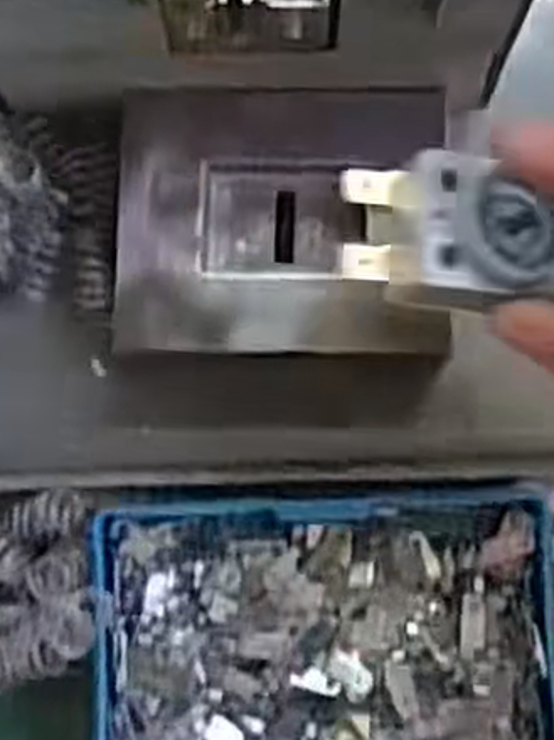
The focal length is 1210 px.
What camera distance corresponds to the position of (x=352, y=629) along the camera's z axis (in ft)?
1.064

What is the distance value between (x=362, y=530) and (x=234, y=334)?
71mm

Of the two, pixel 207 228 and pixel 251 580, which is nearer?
pixel 207 228

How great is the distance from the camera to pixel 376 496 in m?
0.323

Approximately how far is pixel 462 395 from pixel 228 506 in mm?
68

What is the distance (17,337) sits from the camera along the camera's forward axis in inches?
12.19

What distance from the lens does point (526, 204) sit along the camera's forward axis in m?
0.228

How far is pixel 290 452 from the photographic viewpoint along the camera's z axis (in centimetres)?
31.8

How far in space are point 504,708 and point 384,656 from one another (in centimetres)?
3.2

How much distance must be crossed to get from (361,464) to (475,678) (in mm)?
60

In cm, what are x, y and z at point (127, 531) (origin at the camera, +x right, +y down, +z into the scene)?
(-3.8, 4.1, 31.7)

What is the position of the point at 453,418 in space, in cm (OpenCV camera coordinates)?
(4.5, 1.2, 31.0)

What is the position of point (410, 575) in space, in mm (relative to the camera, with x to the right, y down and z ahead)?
(35, 53, 323)

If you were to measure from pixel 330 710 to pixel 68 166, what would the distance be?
0.154 metres

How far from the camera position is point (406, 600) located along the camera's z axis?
0.322 m

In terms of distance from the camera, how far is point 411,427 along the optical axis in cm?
31.3

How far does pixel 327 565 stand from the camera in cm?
32.7

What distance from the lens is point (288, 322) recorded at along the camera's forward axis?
29.0 centimetres

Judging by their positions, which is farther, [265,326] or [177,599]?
[177,599]
